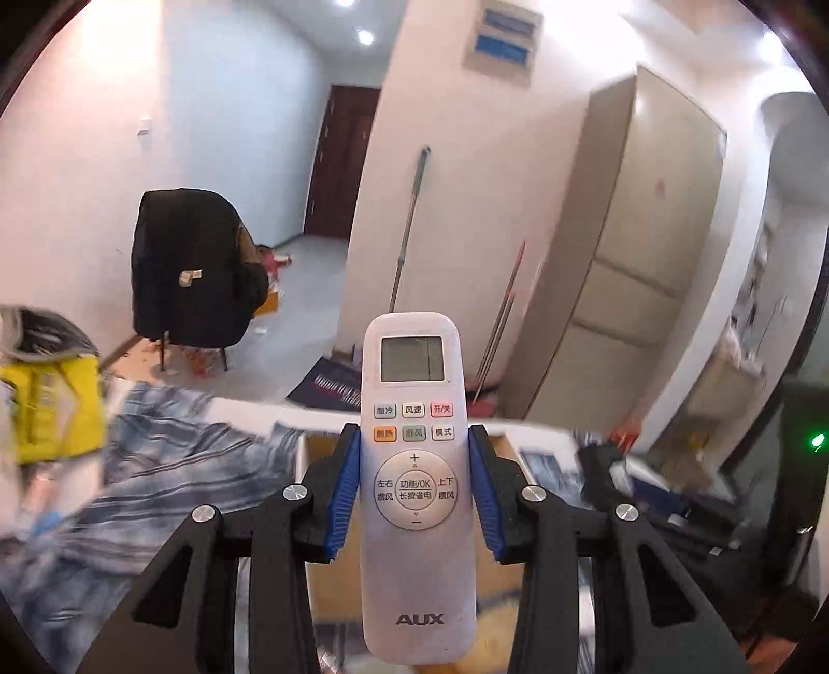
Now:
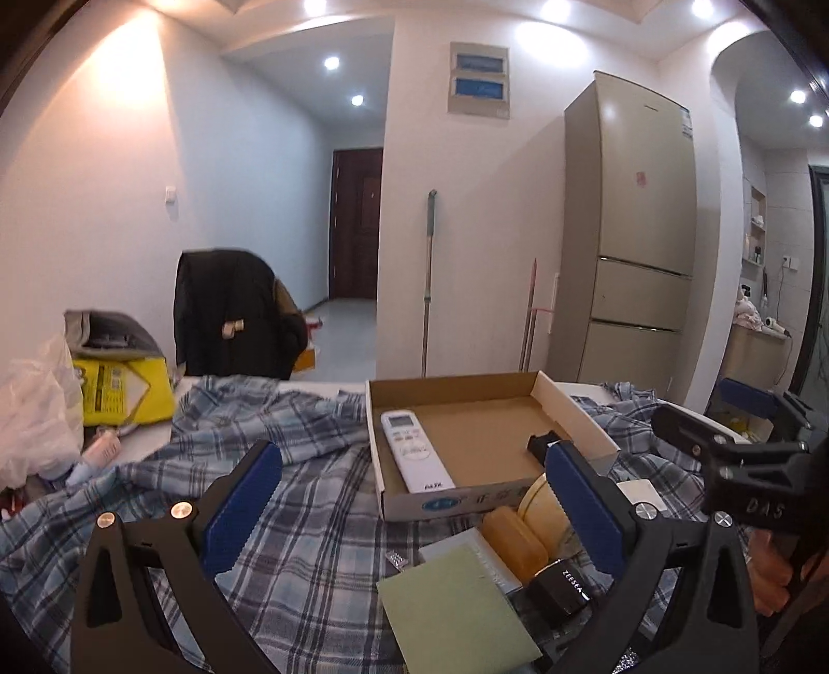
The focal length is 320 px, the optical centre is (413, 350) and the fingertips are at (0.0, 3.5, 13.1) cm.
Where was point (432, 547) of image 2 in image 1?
[359, 660]
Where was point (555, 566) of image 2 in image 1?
out of view
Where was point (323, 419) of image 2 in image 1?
[251, 478]
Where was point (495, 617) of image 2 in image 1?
out of view
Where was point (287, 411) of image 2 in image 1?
[213, 462]
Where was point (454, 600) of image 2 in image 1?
out of view
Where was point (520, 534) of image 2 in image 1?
out of view
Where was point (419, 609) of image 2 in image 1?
out of view
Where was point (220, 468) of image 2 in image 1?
[146, 543]
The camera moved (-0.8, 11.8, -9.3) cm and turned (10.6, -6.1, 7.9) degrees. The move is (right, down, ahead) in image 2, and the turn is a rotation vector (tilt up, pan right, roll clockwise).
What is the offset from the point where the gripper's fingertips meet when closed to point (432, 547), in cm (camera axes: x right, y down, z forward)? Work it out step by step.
Same point in image 1: (359, 660)
Lens distortion: too large to triangulate
Depth ~ 19.5 cm
Right of the camera ~ 1.3 cm
Down from the camera ~ 14.0 cm
Offset = (right, down, depth) - fingertips = (1.3, 14.0, 19.5) - (0.0, 3.5, 13.1) = (1.3, 10.5, 6.4) cm
Is that point where the fingertips would close? no
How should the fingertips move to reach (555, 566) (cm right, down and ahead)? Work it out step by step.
Same point in image 1: out of view, so can't triangulate
Depth ~ 16.2 cm
Right of the camera ~ 9.5 cm
Down from the camera ~ 14.5 cm
Offset = (right, down, depth) - fingertips = (9.5, 14.5, 16.2) - (0.0, 3.5, 13.1) = (9.5, 11.0, 3.1) cm
Is that point where the fingertips would close? no
